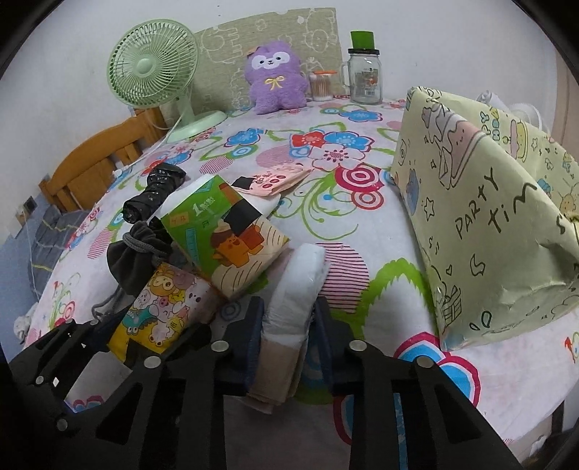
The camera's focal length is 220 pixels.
Is the surface at [298, 306] nearer than 30cm to the camera or not? Return a boolean.

true

Is the surface at [180, 366] in front of the surface at [195, 74], as seen from the camera? Return a boolean.

true

which is deeper the surface at [260, 184] or the surface at [118, 330]

the surface at [260, 184]

